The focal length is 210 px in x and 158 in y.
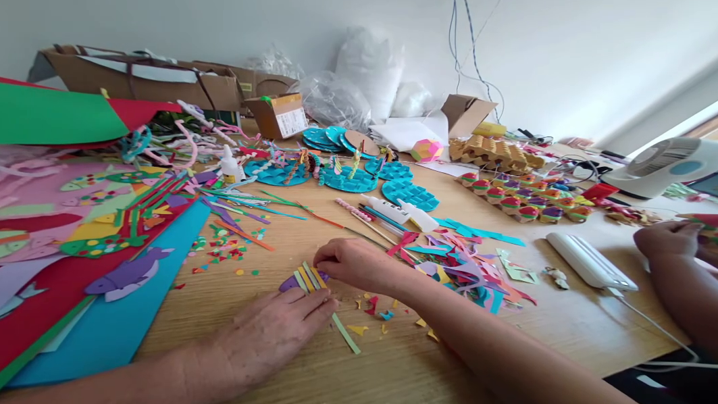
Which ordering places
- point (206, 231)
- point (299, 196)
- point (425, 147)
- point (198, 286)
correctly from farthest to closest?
1. point (425, 147)
2. point (299, 196)
3. point (206, 231)
4. point (198, 286)

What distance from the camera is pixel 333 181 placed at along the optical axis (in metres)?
0.489

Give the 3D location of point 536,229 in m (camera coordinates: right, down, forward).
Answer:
(0.411, 0.087, 0.535)

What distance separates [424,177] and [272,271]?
549 millimetres

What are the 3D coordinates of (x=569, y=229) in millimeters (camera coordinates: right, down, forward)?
(532, 93, 592)

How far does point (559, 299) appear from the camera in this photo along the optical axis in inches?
14.07

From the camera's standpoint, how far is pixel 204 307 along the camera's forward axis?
0.209 meters

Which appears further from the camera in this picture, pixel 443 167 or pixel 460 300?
pixel 443 167

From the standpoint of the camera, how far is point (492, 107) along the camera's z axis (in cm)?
110.6

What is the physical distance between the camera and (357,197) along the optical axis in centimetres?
45.9

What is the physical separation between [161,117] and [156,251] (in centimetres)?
45.0

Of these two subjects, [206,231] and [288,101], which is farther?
[288,101]

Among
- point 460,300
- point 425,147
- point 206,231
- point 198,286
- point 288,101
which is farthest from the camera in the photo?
point 425,147

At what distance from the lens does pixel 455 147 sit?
33.54 inches

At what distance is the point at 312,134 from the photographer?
2.191ft

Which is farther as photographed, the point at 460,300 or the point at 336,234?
the point at 336,234

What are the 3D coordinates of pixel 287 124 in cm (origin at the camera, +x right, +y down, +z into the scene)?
(-20.5, -29.4, 60.0)

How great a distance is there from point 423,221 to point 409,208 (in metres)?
0.044

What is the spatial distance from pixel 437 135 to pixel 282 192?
70.9cm

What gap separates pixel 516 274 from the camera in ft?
1.243

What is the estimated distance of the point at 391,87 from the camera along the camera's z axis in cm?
87.2

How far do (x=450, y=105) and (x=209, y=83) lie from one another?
92.6 cm

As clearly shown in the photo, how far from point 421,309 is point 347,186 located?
34.4 centimetres
